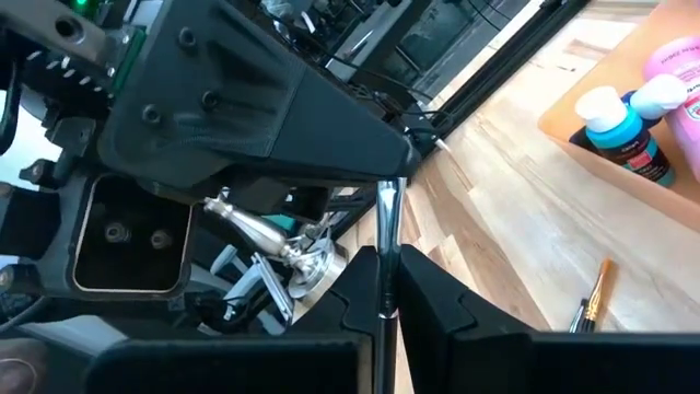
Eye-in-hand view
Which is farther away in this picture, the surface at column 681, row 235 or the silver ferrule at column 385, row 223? The surface at column 681, row 235.
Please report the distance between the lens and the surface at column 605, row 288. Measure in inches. 10.9 inches.
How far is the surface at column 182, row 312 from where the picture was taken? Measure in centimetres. 80.0 centimetres.
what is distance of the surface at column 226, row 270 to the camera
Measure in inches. 70.1 inches.
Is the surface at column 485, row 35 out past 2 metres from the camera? Yes.
